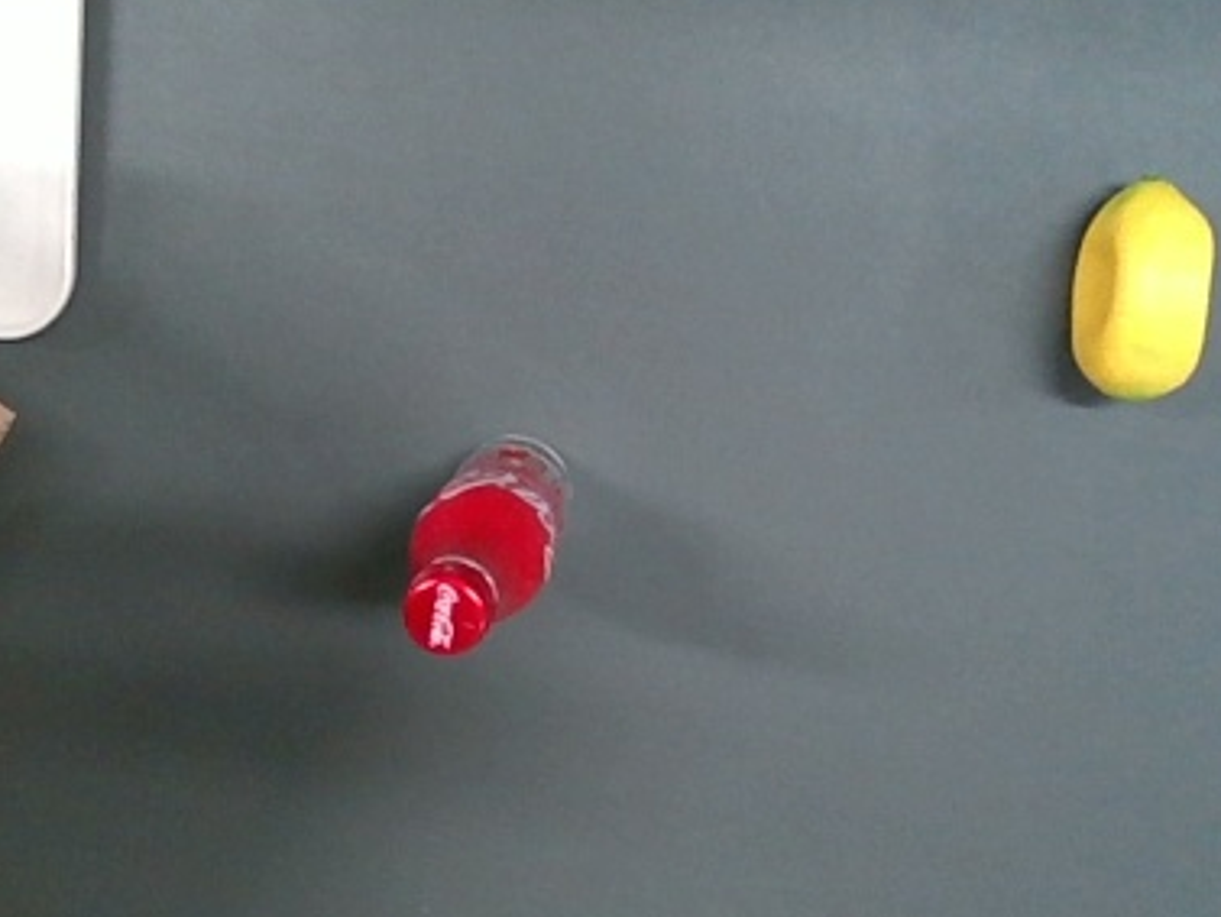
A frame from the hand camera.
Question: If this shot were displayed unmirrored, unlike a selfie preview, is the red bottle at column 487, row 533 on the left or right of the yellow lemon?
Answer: left

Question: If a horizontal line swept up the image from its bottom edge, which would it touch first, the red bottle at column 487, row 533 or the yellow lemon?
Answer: the red bottle

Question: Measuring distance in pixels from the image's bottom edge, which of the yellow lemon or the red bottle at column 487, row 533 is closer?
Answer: the red bottle

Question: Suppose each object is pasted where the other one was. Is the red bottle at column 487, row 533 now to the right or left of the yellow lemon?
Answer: right

